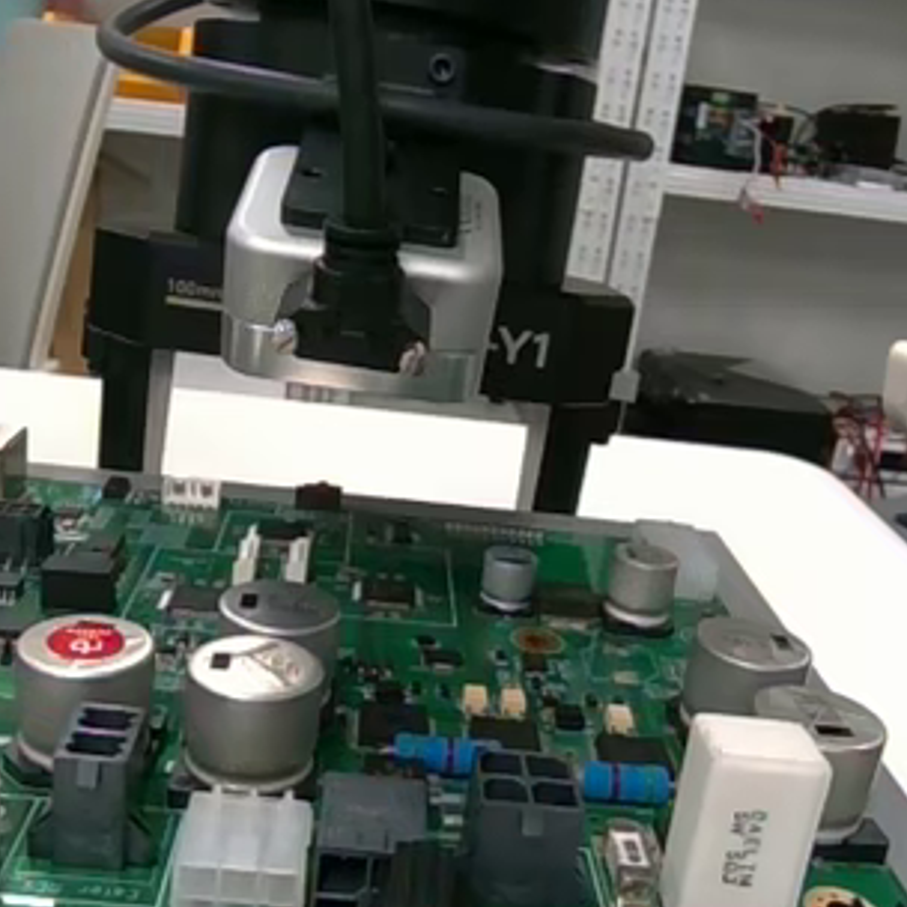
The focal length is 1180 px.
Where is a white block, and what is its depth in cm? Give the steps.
Location: (747, 824)
Edge pixels: (671, 819), (809, 848)
Apparent span = sqrt((809 - 671)^2 + (848 - 819)^2) = 141 px
Actual span: about 1.6 cm
Distance = focal length * actual span / apparent span = 1180 * 1.6 / 141 = 13.4 cm
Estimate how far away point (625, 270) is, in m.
2.43
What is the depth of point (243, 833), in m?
0.13
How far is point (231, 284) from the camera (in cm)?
17.0
